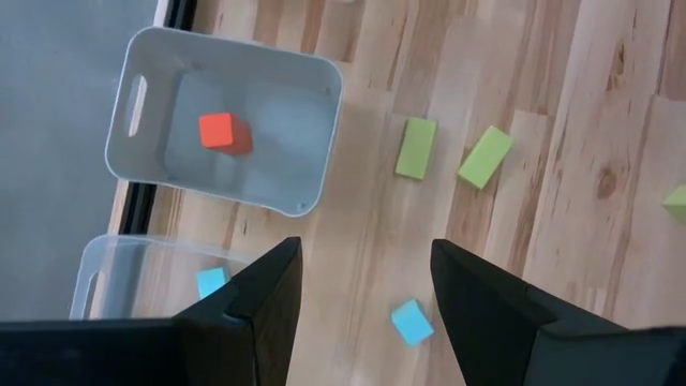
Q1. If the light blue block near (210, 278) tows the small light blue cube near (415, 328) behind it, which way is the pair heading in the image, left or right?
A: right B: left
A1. B

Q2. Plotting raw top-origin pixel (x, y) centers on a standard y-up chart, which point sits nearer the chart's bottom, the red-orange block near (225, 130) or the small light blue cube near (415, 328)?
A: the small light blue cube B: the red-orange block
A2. B

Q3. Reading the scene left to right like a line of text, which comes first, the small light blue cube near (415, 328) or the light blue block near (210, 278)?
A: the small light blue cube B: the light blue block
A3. B

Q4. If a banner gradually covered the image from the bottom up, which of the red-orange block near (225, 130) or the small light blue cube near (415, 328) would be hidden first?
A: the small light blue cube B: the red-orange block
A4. A

